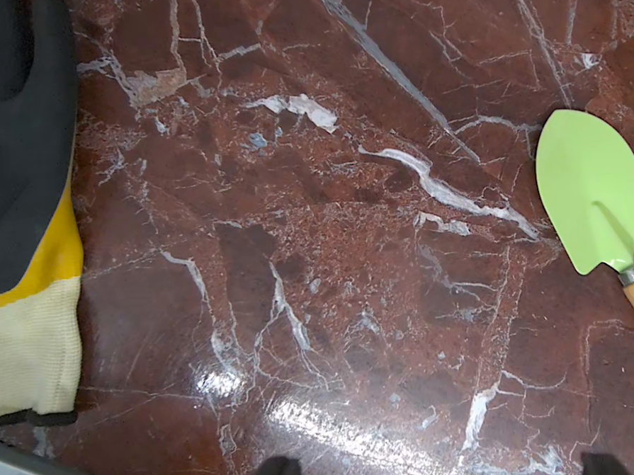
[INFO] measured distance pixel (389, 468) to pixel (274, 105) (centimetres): 22.3
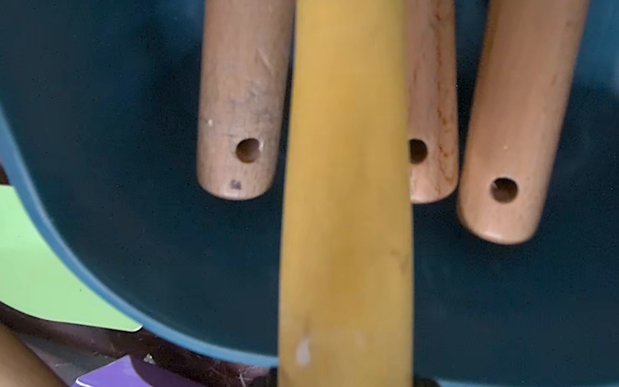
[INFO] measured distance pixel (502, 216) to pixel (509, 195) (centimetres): 0.5
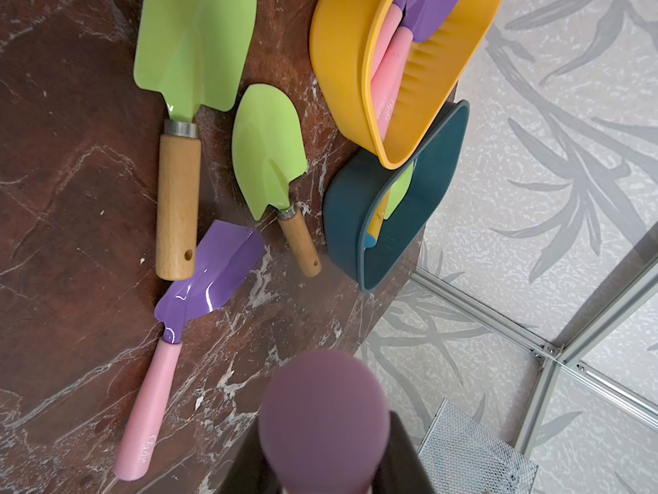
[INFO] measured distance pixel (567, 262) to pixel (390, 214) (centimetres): 43.2
